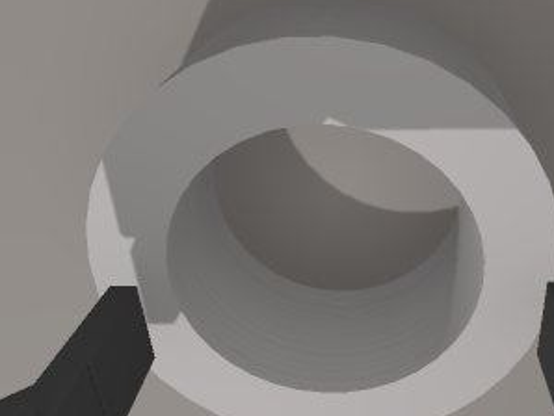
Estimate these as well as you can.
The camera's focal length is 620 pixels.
[INFO] range to the surface at (452,132): 5.0 in
[INFO] the surface at (225,182) camera distance: 7.7 in
[INFO] camera depth of the surface at (404,363): 6.5 in
[INFO] which nearer the surface at (199,112) or the surface at (411,238): the surface at (199,112)
[INFO] the surface at (38,52) distance to camera: 7.3 in
